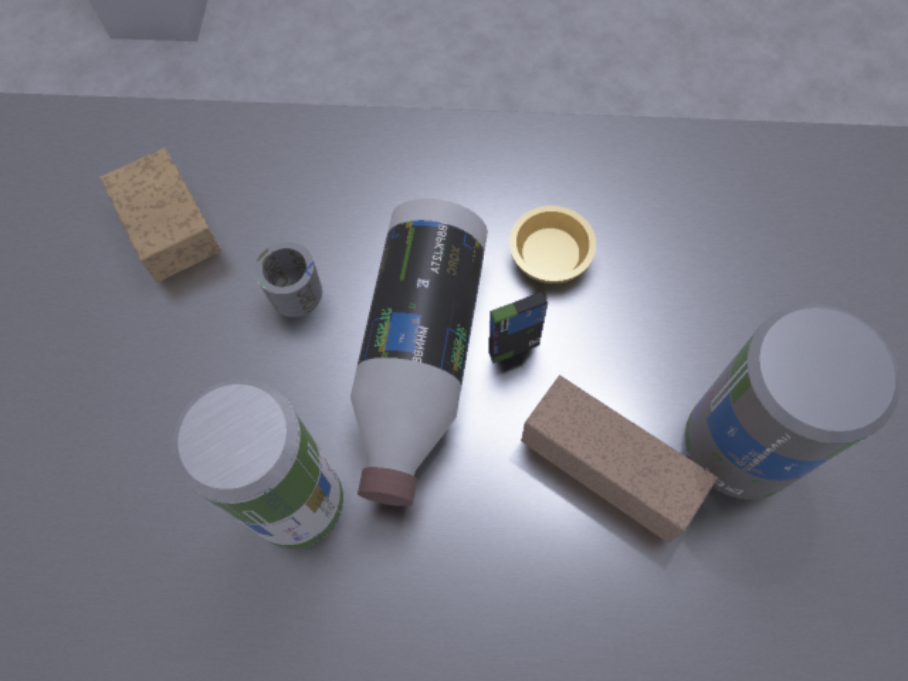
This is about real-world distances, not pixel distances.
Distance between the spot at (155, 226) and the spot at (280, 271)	81 mm
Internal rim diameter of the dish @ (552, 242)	46 mm
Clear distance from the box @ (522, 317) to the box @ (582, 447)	33 mm
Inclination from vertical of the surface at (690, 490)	90 degrees
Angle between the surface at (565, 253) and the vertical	90 degrees
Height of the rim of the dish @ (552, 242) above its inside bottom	13 mm
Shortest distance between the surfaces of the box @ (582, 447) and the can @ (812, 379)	7 mm
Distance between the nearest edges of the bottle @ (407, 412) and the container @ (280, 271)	39 mm
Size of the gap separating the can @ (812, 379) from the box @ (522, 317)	97 mm
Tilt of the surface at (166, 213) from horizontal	0 degrees
